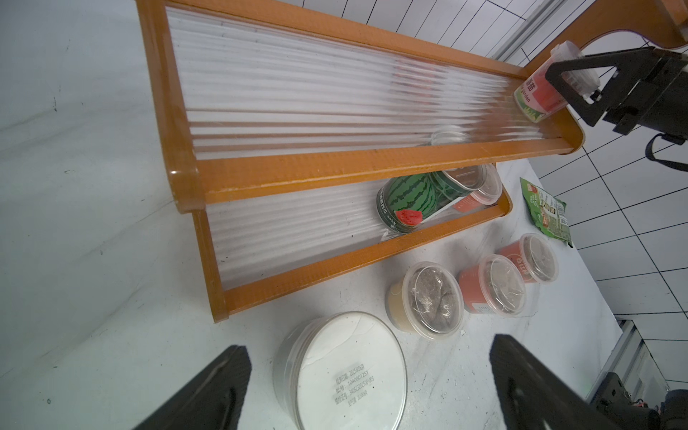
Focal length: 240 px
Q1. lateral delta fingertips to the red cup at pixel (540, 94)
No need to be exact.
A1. 9 in right

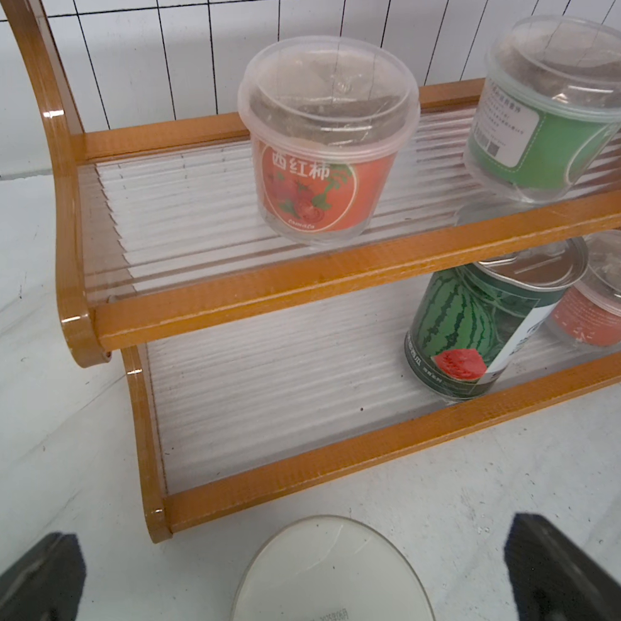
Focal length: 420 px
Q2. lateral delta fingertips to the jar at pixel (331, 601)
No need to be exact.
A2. 1 in right

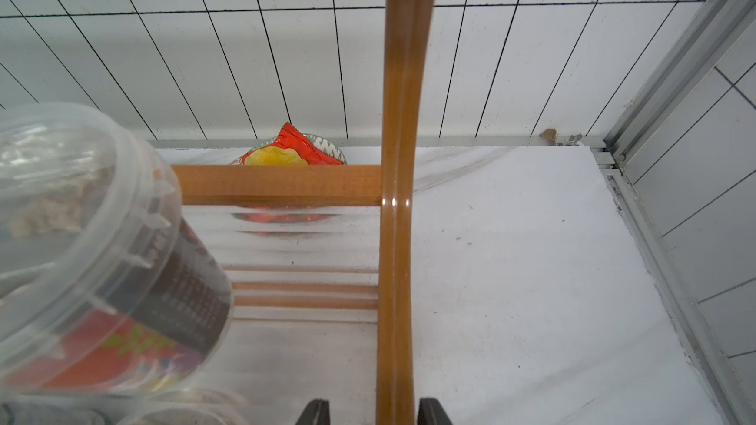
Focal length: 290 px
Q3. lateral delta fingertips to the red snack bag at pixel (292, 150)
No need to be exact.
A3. 4 in left

